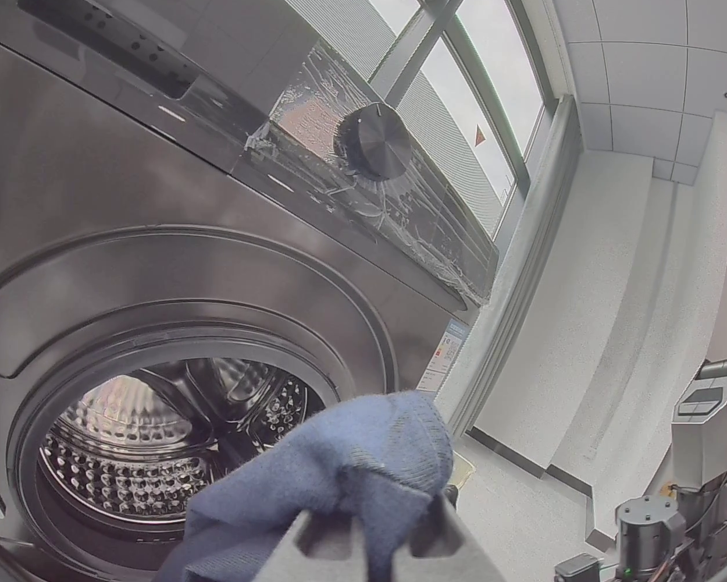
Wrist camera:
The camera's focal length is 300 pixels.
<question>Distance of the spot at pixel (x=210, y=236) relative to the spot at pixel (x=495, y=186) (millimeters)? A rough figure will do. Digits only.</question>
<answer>2063</answer>
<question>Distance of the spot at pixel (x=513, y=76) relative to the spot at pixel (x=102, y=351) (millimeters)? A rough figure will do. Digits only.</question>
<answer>2336</answer>
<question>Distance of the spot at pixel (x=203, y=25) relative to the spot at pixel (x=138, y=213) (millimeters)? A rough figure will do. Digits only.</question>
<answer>109</answer>
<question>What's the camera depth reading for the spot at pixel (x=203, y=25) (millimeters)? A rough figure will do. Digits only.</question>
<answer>117</answer>
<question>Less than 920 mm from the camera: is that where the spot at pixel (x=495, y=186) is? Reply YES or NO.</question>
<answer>NO</answer>
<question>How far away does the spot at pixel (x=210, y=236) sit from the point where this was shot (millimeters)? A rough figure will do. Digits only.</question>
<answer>173</answer>
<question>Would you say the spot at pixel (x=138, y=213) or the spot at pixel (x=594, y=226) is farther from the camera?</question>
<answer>spot at pixel (x=594, y=226)</answer>
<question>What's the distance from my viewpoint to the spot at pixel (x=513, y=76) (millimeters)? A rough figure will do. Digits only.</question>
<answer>1578</answer>
